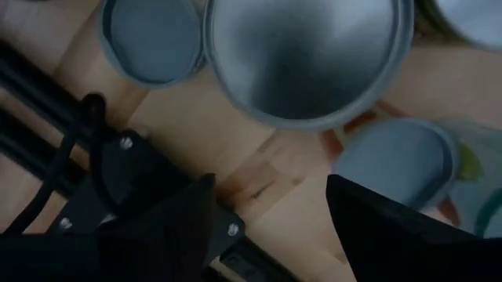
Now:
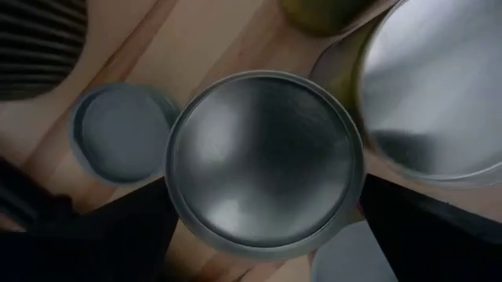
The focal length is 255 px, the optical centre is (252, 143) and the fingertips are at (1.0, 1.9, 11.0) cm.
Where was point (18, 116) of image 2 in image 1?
[44, 17]
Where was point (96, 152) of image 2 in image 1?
[126, 53]
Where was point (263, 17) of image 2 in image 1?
out of view
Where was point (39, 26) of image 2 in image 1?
out of view
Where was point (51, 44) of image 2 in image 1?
out of view
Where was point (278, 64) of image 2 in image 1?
out of view
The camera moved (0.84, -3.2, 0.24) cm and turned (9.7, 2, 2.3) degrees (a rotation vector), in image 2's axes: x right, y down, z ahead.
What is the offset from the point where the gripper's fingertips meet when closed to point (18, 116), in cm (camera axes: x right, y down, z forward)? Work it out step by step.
Match in image 1: (44, 17)
Lens distortion: small
Without the rotation = (44, 17) rotated by (-9.7, -2, -2.3) degrees = (39, 72)
Disparity in y = 72 - 116 = -44 px
Pixels from centre = 72 - 143 = -71 px
Depth = (focal length * move down - pixels from centre * move ahead) / disparity = (255 * (-3.2) - (-71) * 0.24) / (-44) = (-816 - (-17.04)) / (-44) = -798.96 / (-44) = 18.2 cm
Right of the camera ≈ -17.0 cm
Down from the camera ≈ -2.0 cm
Offset = (right, down, depth) - fingertips = (-17.0, -2.0, 18.2) - (1.0, 1.9, 11.0) = (-18.0, -3.9, 7.2) cm
If I closed now, would that point be between the fingertips? no
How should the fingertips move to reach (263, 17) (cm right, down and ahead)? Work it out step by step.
Match in image 1: out of view, so can't triangulate
Estimated depth ≈ 16.6 cm
Right of the camera = (x - centre x) * depth / focal length = (263 - 252) * 16.6 / 255 = 0.7 cm
Down from the camera = (y - centre y) * depth / focal length = (17 - 143) * 16.6 / 255 = -8.2 cm
Offset = (right, down, depth) - fingertips = (0.7, -8.2, 16.6) - (1.0, 1.9, 11.0) = (-0.3, -10.1, 5.6) cm
If I closed now, would that point be between the fingertips? no
